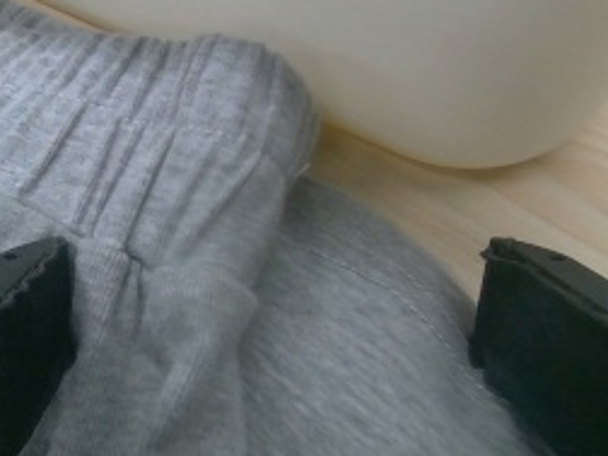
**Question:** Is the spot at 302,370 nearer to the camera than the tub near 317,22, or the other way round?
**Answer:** The spot at 302,370 sits closer.

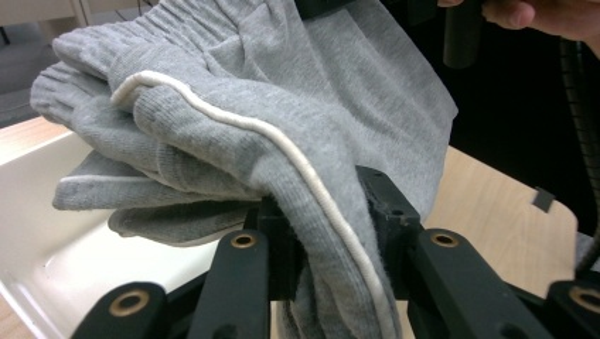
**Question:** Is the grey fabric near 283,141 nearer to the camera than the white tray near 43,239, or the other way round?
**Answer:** The grey fabric sits closer.

